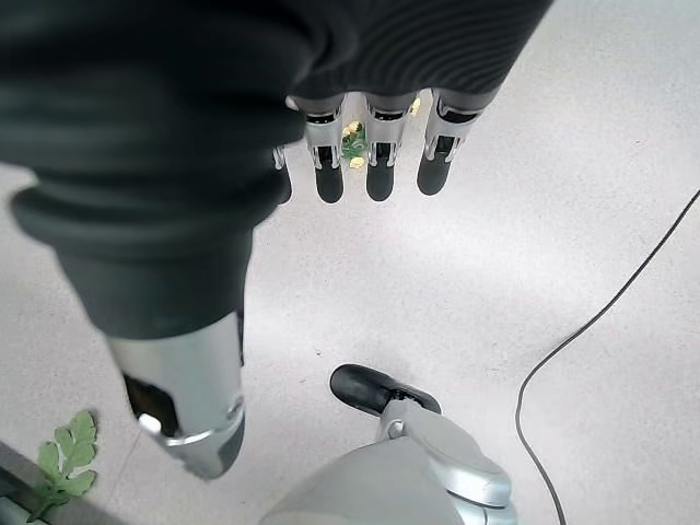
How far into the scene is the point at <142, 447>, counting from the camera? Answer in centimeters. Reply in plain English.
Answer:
Measured from the camera, the point at <142, 447> is 59.4 cm away.
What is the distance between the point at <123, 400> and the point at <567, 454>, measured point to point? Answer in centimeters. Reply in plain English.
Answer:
The Euclidean distance from the point at <123, 400> to the point at <567, 454> measures 75.2 cm.
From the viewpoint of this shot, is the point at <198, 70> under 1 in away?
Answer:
no
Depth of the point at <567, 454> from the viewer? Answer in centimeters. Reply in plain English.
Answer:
The point at <567, 454> lies at roughly 55.1 cm from the camera.
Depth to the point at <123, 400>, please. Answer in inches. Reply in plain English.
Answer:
The camera sees the point at <123, 400> at a depth of 24.1 in.
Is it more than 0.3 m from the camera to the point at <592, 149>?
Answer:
yes
